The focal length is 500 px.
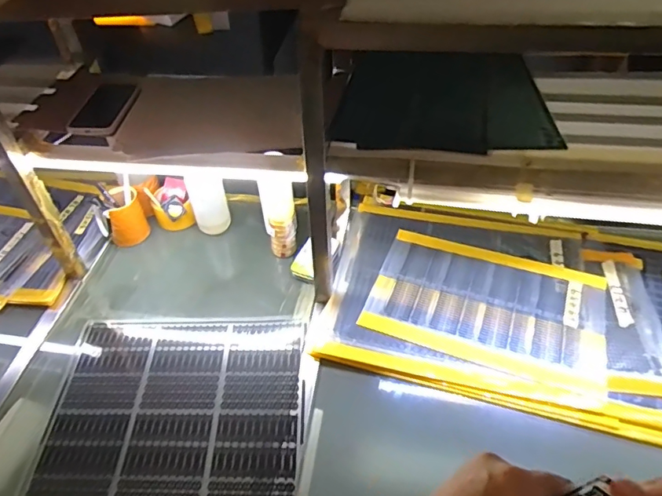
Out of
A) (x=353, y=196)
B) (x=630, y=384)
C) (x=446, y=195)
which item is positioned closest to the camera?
(x=446, y=195)

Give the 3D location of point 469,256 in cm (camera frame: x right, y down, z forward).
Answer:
(26.1, 1.6, 96.5)

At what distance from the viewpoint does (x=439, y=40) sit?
61.6 centimetres

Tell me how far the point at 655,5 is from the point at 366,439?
66.1 cm

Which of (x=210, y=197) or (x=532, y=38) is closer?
(x=532, y=38)

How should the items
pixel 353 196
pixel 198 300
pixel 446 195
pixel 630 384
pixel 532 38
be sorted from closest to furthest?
pixel 532 38 < pixel 446 195 < pixel 630 384 < pixel 198 300 < pixel 353 196

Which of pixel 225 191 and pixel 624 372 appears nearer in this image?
pixel 624 372

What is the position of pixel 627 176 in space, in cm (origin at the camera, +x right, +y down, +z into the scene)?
(38.2, -9.2, 67.8)

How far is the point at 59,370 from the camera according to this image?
0.778m

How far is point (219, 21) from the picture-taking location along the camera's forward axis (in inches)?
64.91

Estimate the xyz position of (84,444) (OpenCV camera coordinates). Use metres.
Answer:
(-0.356, 0.284, 0.692)

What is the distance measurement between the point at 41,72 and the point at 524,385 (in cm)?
100.6

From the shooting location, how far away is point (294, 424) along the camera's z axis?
73.7 centimetres

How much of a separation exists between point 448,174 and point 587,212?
0.192m

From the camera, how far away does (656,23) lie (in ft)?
1.932

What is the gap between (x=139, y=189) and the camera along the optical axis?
3.182 ft

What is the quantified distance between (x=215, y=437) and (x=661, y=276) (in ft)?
2.685

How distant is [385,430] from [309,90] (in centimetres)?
50.0

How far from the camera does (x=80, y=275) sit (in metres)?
0.898

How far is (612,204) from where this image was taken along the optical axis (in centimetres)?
69.3

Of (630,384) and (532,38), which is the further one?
(630,384)

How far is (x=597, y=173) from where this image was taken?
2.225 feet

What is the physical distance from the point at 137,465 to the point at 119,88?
61.9cm
